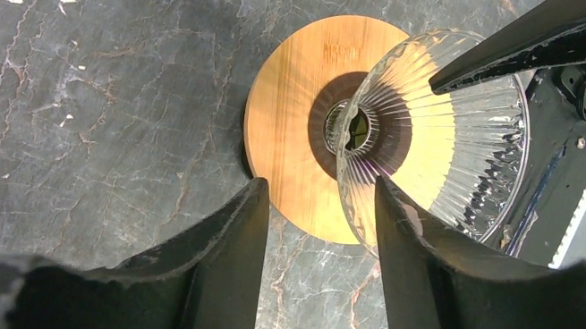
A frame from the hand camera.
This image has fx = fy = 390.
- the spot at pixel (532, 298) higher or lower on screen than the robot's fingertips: lower
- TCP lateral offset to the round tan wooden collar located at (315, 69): 0.003 meters to the left
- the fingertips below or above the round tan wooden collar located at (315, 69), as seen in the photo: below
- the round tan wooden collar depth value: 0.194 meters
